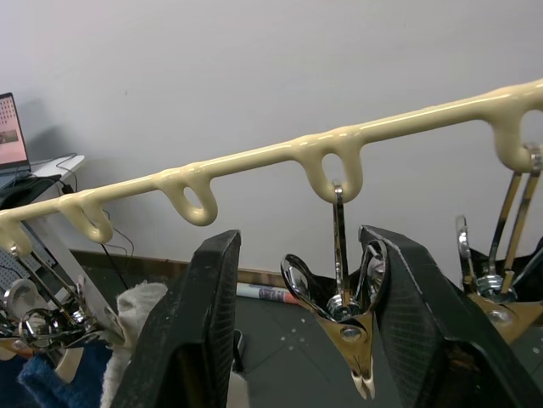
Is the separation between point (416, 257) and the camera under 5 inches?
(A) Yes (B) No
A
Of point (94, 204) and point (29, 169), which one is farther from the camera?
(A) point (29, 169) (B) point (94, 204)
A
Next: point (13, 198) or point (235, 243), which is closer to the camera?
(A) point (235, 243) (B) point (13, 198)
A
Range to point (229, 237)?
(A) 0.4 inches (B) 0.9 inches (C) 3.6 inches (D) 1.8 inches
C
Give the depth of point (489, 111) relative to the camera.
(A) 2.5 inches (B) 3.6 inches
B
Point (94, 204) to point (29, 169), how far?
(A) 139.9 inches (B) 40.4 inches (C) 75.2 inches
B
